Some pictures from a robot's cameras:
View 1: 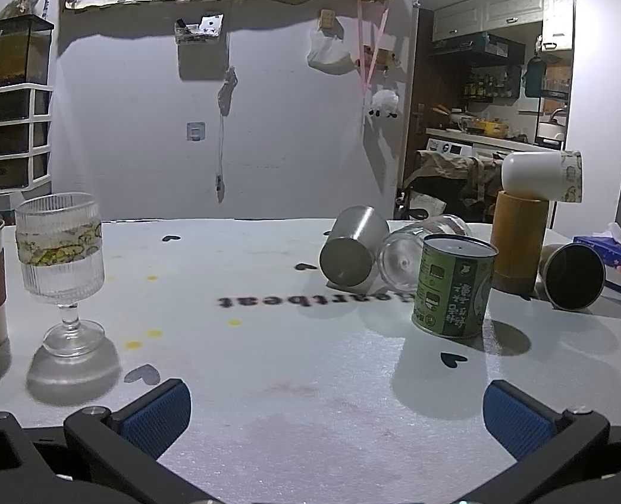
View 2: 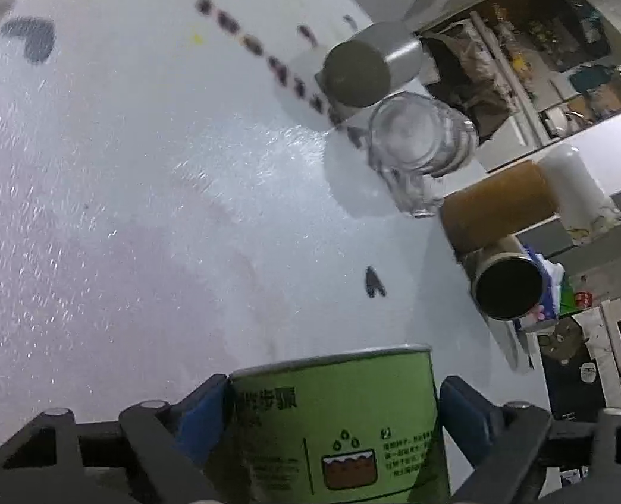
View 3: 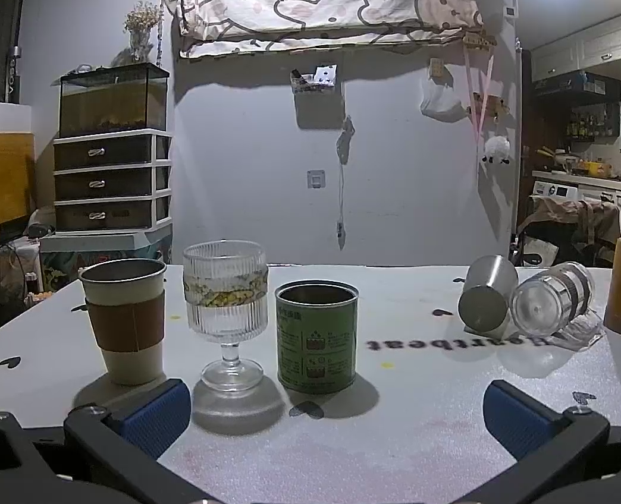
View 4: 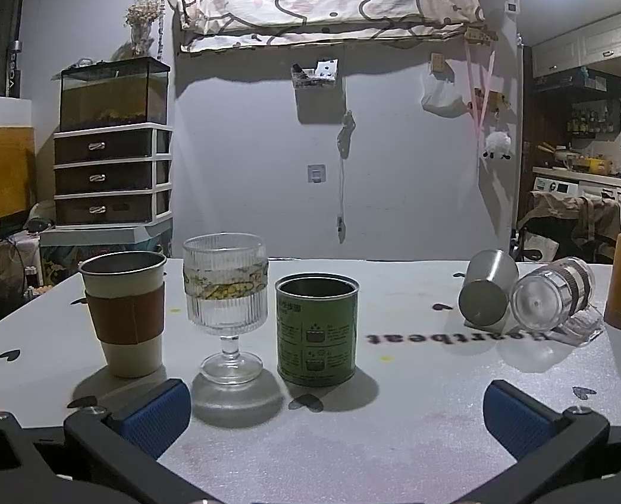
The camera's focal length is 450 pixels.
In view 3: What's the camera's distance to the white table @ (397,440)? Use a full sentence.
The range from the camera to the white table @ (397,440) is 292 millimetres.
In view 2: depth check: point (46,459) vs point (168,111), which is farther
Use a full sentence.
Given point (46,459) and point (168,111), the farther one from the lens is point (168,111).
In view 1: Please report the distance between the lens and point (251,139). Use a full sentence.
Point (251,139) has a depth from the camera of 1266 millimetres.
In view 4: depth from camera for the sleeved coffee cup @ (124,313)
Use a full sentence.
The camera sees the sleeved coffee cup @ (124,313) at a depth of 343 millimetres.
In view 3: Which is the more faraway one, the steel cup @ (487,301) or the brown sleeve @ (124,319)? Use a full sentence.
Checking the steel cup @ (487,301) against the brown sleeve @ (124,319), the farther from the camera turns out to be the steel cup.
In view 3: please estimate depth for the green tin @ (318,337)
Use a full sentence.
In camera coordinates, the green tin @ (318,337) has a depth of 351 millimetres.
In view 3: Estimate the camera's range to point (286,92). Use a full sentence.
The camera sees point (286,92) at a depth of 1264 millimetres.
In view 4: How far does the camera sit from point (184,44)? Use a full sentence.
The camera is separated from point (184,44) by 1199 millimetres.
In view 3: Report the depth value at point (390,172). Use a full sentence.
Measured from the camera, point (390,172) is 1311 millimetres away.
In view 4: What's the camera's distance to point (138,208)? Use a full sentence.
In camera coordinates, point (138,208) has a depth of 1134 millimetres.
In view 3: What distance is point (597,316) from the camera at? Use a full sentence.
Point (597,316) lies at roughly 512 millimetres from the camera.
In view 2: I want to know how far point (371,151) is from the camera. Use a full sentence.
The scene depth at point (371,151) is 374 millimetres.
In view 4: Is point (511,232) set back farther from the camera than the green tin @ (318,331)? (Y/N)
Y
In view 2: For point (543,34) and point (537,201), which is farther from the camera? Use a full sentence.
Given point (543,34) and point (537,201), the farther one from the lens is point (543,34).
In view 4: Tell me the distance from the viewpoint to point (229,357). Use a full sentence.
Point (229,357) is at a depth of 383 millimetres.
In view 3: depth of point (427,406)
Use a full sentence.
From where the picture was taken, point (427,406) is about 334 millimetres away.
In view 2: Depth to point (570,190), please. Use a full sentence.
Seen from the camera, point (570,190) lies at a depth of 383 millimetres.
